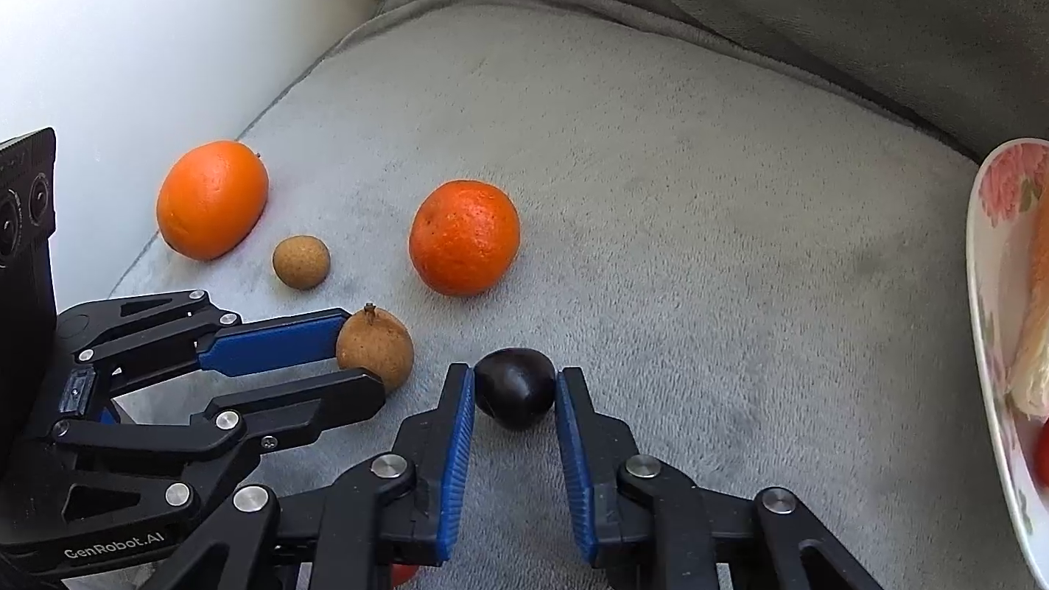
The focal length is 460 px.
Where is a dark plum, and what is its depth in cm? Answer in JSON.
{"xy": [516, 387], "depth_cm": 11.7}
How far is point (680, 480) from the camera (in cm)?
7.4
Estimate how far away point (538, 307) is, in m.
0.153
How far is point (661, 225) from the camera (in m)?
0.155
